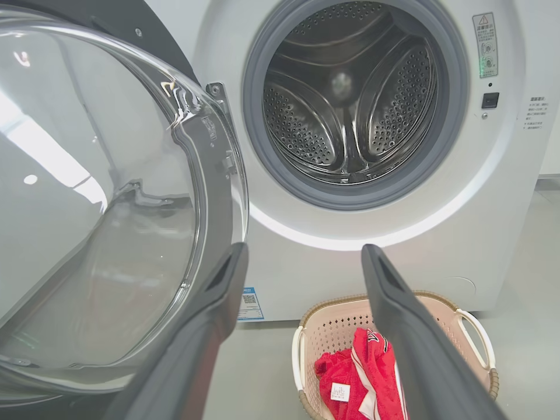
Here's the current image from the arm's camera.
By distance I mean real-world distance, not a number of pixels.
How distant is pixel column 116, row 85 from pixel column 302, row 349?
16.3 inches.
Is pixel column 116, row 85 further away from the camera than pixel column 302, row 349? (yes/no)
No.
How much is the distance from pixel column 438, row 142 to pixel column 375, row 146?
14.1 inches.
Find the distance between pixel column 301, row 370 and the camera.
16.2 inches.
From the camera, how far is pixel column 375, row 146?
30.2 inches.
